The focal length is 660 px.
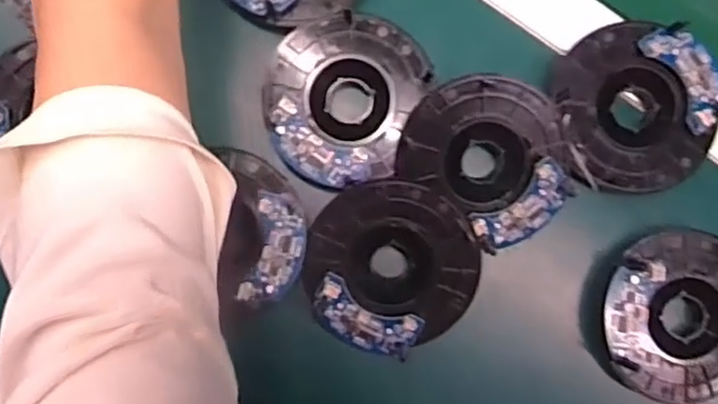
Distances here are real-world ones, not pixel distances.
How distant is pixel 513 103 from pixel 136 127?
220mm

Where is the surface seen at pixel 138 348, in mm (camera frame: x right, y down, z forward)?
(-69, 46, 206)

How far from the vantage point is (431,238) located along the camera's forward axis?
0.385m

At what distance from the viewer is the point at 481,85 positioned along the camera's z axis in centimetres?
37.7

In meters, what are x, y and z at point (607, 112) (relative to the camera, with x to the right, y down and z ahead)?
(0.151, -0.054, 0.399)

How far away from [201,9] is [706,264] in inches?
14.30

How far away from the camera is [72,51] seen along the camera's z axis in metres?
0.260

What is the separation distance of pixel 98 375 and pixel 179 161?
86mm

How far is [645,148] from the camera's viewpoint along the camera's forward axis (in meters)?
0.404

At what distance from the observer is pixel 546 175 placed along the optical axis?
1.261 ft

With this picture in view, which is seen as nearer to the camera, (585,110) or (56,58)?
(56,58)

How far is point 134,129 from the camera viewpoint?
0.818ft

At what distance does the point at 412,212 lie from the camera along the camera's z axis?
0.382 metres

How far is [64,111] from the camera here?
0.245 meters

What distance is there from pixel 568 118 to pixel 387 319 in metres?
0.162

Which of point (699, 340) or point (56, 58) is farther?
point (699, 340)

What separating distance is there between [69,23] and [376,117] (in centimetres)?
18.6

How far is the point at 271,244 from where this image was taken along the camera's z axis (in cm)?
38.2

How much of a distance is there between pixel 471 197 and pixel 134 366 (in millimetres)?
245

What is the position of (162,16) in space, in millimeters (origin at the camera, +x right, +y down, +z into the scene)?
(-85, -80, 284)
